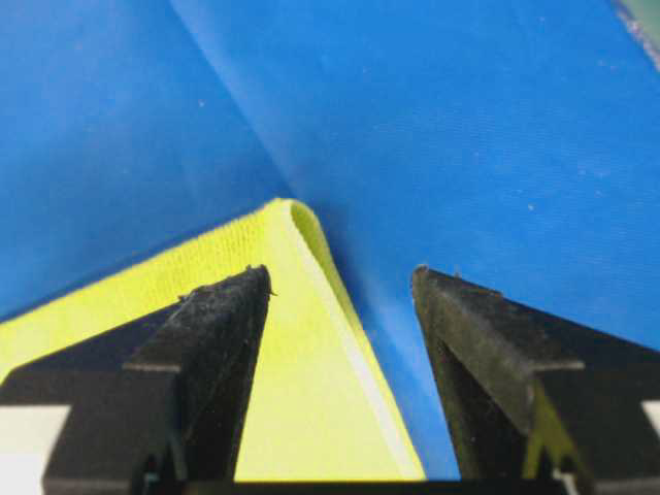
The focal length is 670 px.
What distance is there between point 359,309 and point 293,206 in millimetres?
49

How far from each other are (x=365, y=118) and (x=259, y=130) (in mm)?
44

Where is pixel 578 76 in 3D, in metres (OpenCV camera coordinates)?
(0.107, -0.076, 0.282)

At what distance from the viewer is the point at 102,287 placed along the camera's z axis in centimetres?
26.4

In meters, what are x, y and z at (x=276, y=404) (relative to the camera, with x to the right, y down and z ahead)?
(-0.019, 0.059, 0.264)

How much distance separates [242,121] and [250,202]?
35 millimetres

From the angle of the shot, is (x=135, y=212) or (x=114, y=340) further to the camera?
(x=135, y=212)

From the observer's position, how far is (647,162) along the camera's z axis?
0.276 meters

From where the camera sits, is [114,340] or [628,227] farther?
[628,227]

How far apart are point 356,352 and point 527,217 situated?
0.290 ft

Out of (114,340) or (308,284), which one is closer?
(114,340)

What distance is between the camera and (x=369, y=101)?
0.278 m

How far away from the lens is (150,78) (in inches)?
10.95

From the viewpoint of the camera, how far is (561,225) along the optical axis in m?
0.271

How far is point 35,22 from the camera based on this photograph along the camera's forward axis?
0.282 metres

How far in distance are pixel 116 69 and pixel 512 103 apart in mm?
166

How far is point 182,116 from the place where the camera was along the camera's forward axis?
0.906 feet

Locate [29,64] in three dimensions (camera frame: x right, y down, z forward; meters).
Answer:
(-0.123, -0.080, 0.279)

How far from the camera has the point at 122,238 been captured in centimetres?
26.8

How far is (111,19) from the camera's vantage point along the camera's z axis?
282 mm

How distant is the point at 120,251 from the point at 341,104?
0.108 m
